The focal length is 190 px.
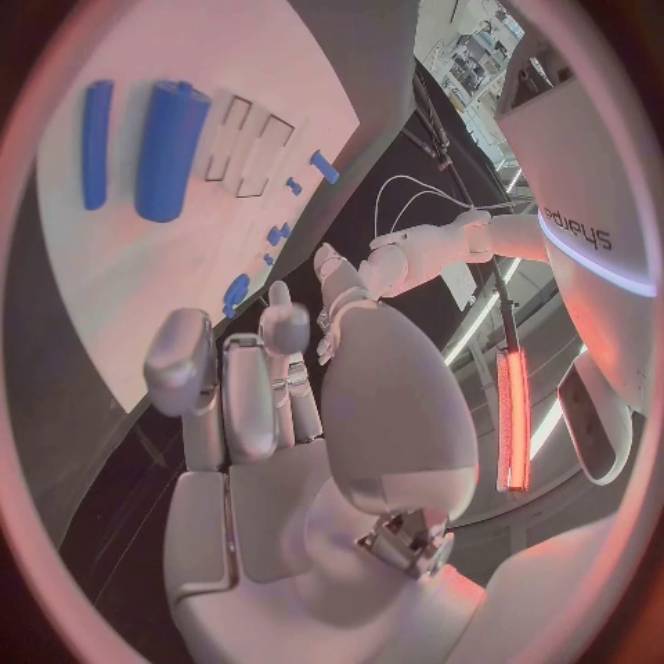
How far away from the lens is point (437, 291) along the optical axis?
1.06 metres

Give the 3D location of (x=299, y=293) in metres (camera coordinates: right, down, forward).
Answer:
(-0.148, -0.168, 1.041)

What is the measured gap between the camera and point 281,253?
1.470 feet

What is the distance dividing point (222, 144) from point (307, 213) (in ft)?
1.09

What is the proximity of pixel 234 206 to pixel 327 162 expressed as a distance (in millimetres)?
136

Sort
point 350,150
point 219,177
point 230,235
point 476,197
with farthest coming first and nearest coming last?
point 476,197 > point 350,150 > point 230,235 > point 219,177

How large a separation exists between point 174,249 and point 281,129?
0.12 meters

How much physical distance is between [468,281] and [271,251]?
1.29m

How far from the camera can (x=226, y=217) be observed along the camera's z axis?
16.8 cm

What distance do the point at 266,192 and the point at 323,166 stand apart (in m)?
0.08

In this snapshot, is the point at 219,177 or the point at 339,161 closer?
the point at 219,177

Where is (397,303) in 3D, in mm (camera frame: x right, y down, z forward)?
(431, -133, 1069)

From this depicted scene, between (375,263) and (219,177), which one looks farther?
(375,263)

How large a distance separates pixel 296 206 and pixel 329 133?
0.419 ft

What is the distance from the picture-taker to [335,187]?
433 mm

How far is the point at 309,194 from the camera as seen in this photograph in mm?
320

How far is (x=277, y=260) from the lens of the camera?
45.5 centimetres

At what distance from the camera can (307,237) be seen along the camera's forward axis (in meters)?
0.59

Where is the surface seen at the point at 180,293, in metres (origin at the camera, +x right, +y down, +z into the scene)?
(-0.163, -0.034, 0.171)

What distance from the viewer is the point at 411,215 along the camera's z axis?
812 millimetres

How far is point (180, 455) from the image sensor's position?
0.60 metres

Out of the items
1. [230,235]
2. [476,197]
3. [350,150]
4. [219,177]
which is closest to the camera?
[219,177]

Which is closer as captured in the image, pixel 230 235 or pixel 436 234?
pixel 230 235
